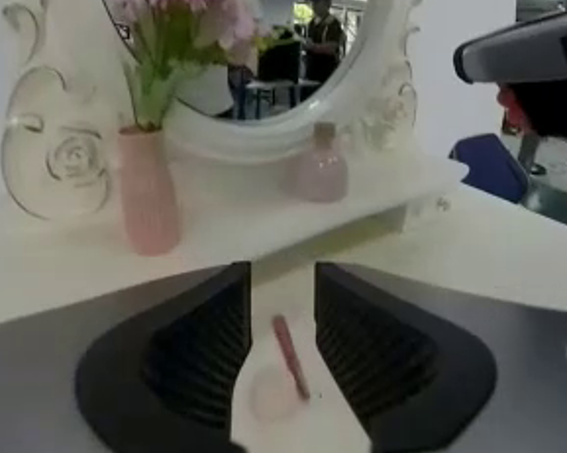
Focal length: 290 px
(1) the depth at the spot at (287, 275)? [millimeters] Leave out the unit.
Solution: 426
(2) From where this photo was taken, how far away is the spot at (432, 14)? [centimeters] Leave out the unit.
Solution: 45.1
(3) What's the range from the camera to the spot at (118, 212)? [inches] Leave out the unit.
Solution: 13.2
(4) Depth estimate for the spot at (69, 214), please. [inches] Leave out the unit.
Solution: 11.9
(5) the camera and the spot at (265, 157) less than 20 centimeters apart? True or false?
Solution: false
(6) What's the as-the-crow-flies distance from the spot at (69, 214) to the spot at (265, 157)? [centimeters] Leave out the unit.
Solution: 25.5
